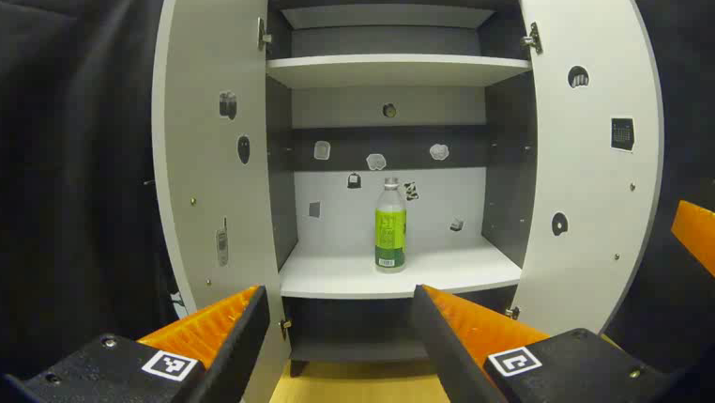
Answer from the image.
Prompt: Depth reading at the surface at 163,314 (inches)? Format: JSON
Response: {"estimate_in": 28.1}

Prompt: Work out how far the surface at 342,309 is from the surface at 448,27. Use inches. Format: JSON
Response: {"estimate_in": 34.0}

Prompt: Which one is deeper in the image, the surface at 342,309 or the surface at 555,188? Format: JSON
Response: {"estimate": "surface at 342,309"}

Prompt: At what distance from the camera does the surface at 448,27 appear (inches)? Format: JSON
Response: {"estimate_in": 24.1}

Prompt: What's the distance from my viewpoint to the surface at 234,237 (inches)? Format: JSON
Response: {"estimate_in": 12.9}

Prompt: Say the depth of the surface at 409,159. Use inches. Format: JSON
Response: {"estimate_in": 28.1}

